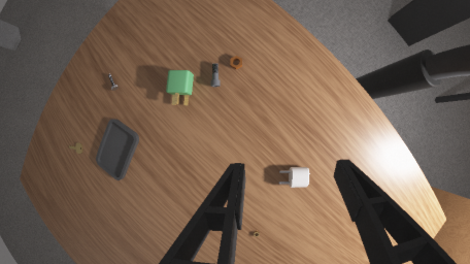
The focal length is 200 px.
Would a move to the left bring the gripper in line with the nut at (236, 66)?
yes
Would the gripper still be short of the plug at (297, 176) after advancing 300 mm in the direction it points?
no
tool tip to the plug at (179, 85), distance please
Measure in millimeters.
about 263 mm
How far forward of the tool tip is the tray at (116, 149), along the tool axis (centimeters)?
about 20 cm
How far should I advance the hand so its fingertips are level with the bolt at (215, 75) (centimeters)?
about 25 cm
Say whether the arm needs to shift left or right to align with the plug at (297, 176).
right
